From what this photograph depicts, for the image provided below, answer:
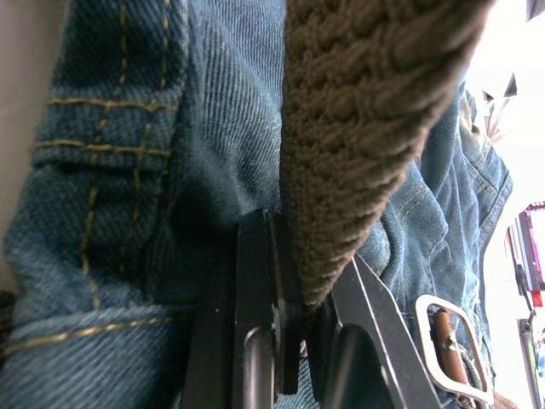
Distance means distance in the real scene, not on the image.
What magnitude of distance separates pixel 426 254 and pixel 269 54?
0.391ft

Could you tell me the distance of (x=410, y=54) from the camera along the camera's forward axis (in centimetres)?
3.9

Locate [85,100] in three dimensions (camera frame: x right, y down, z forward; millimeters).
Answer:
(-33, -18, 59)

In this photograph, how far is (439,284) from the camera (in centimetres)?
17.7

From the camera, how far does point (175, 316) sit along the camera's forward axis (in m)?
0.067

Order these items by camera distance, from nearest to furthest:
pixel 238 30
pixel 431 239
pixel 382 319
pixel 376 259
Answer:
pixel 382 319, pixel 238 30, pixel 376 259, pixel 431 239

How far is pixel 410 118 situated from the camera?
43 millimetres

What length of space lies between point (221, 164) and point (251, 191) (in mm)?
15

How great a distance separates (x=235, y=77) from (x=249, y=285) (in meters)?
0.051

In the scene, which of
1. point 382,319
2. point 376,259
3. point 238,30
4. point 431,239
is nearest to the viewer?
point 382,319

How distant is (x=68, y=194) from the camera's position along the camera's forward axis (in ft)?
0.188

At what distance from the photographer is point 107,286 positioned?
6.1 centimetres

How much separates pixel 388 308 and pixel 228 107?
57 mm

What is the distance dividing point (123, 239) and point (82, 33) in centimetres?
3.6

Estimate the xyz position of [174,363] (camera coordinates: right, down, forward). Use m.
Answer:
(-0.019, 0.032, 0.066)

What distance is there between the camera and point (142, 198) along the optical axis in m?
0.062

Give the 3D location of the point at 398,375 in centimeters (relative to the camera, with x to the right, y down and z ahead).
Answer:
(2.0, 2.8, 5.3)

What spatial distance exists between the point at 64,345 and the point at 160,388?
0.020m

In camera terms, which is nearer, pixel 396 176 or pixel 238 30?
pixel 396 176

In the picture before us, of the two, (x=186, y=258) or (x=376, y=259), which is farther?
(x=376, y=259)

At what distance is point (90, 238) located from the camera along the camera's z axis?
0.194 feet

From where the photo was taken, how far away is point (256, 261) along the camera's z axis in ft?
0.218

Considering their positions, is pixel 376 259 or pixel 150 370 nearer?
pixel 150 370
